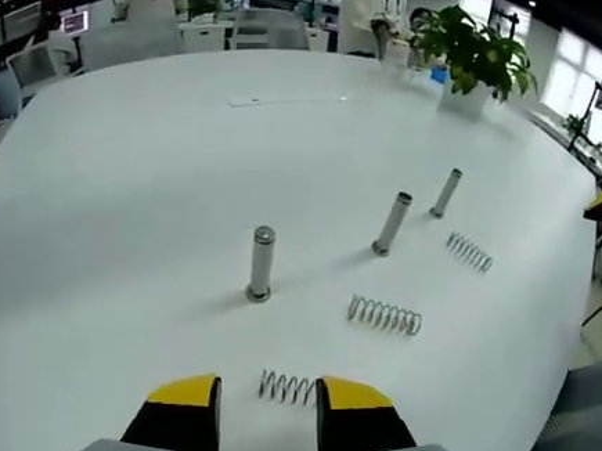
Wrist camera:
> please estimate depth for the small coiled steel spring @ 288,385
Close to 15.1 cm.
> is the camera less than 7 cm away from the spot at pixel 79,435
No
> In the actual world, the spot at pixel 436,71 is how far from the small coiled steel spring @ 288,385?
Estimated: 151.7 cm.
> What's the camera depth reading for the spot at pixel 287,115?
It's 44.7 cm away.
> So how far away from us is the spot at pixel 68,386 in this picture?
I'd say 11.6 cm.
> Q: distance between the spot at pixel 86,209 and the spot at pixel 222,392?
21.7 cm
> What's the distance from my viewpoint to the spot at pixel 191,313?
Around 17.6 cm.
